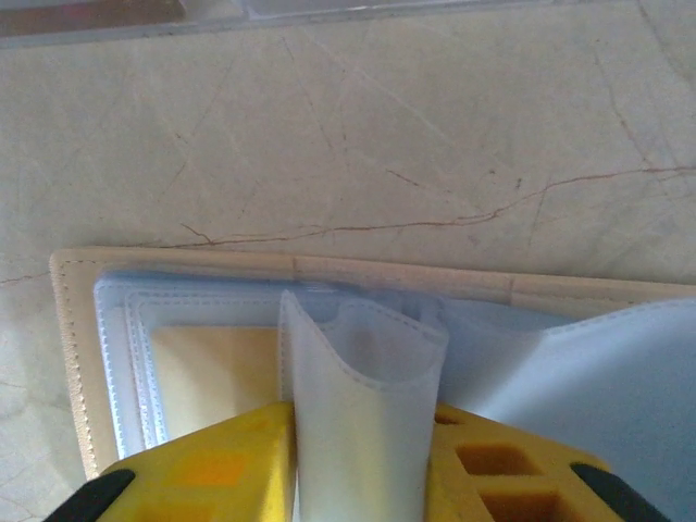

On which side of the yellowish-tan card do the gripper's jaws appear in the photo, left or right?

right

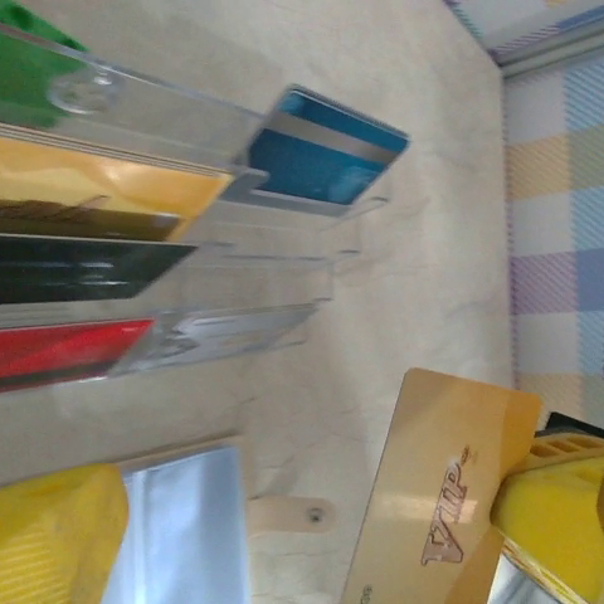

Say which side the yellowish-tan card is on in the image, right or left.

right

